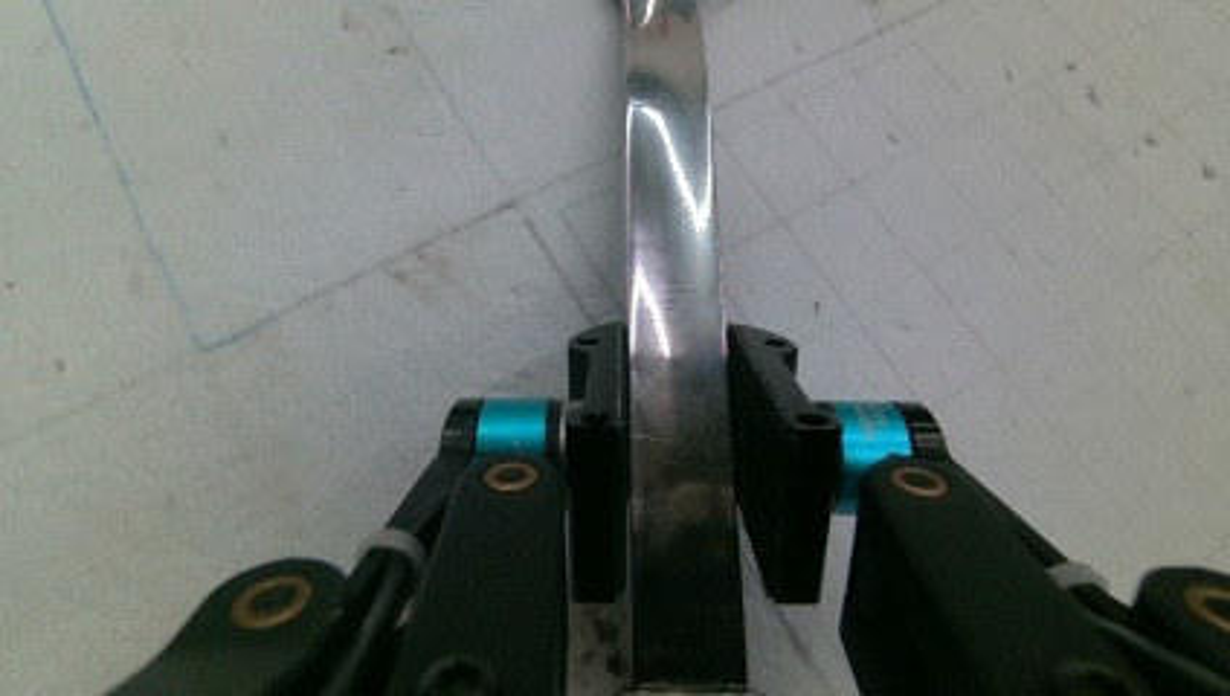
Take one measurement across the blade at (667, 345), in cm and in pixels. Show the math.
Actual size ≈ 1.4 cm
Edges: (630, 347), (723, 344)
Apparent size = sqrt((723 - 630)^2 + (347 - 344)^2) = 93 px
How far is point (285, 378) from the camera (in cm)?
11.1
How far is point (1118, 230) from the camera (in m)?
0.137
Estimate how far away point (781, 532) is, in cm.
7.6
